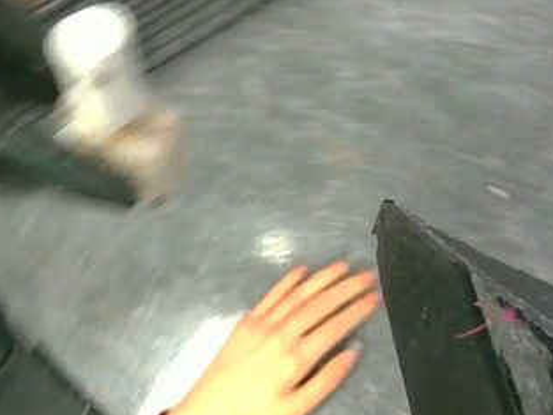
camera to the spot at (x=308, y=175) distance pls 0.619 metres
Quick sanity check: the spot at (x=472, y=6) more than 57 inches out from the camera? No
